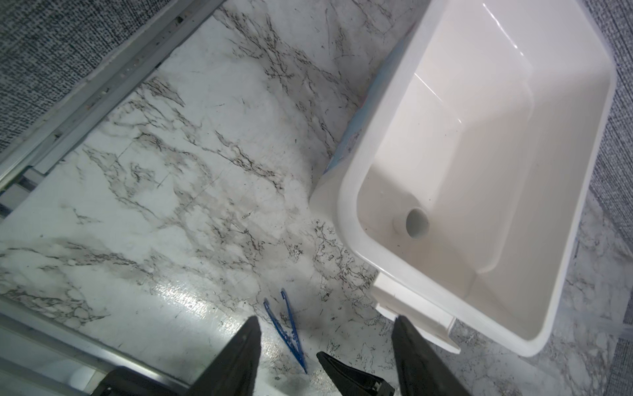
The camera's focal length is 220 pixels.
The tweezers — left of the gripper or not? Answer: yep
how far should the hand go to the side and up or down to be in front of the white tub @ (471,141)
Measure in centimeters. Leave out the unit. Use signs: + is right and up. Answer: [+24.7, +1.0]
Please tell me how far I should go up or down in the gripper's frame to center on the tweezers. Measure in centimeters. Leave out the unit. Positive means up. Answer: -20.3
Advance the TCP 30cm along its approach direction: would it remain short of the tweezers? Answer: nope
In the direction the gripper is pointing, how far off is the white tub? Measure in centimeters. Leave out the unit. Answer: 30.7
